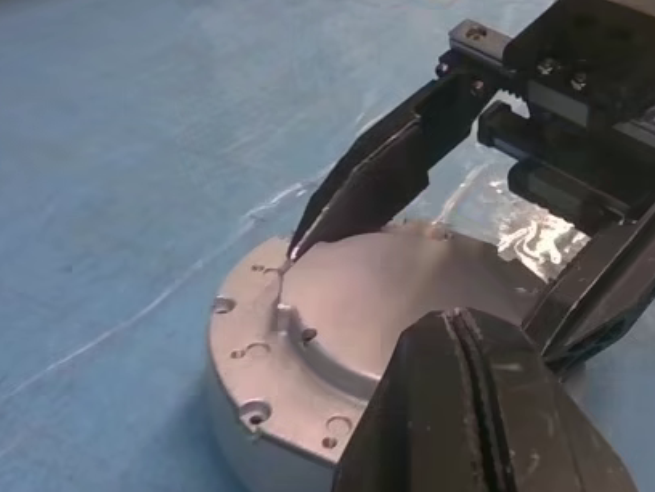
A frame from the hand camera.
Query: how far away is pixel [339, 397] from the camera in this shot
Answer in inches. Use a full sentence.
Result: The estimated depth of pixel [339, 397] from the camera is 5 in.
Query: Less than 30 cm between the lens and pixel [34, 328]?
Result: Yep
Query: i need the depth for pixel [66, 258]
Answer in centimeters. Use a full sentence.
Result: Pixel [66, 258] sits 23 cm from the camera.
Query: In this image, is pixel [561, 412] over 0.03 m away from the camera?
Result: Yep
